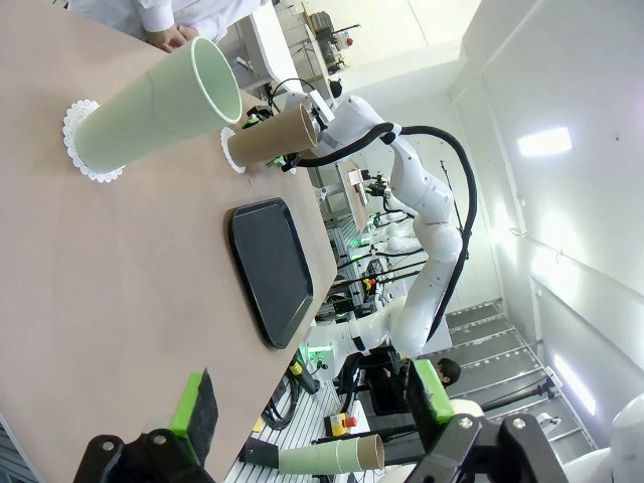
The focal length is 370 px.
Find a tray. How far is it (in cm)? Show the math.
Position in the image: (271, 267)
Endpoints: (250, 204), (295, 330)
Size in the image = sqrt((295 - 250)^2 + (330 - 204)^2) = 134 px
Physical size ≈ 28.3 cm
Depth = focal length * physical size / size in the image = 370 * 28.3 / 134 = 78.1 cm
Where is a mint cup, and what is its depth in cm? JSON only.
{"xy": [162, 105], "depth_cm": 26.5}
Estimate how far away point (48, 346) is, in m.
0.219
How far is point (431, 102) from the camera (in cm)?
483.2
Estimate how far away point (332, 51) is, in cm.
432.8
